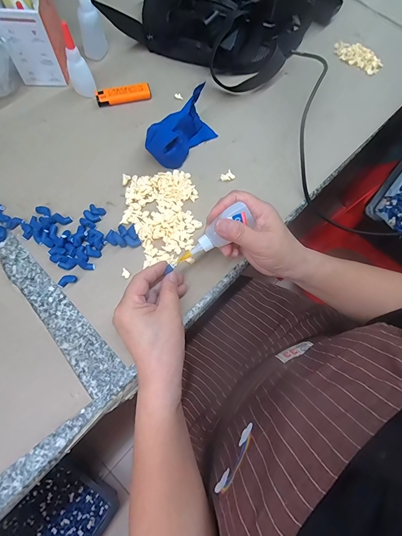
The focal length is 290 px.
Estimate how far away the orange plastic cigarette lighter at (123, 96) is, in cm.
43.1
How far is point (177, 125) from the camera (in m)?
0.359
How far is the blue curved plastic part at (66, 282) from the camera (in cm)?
33.6
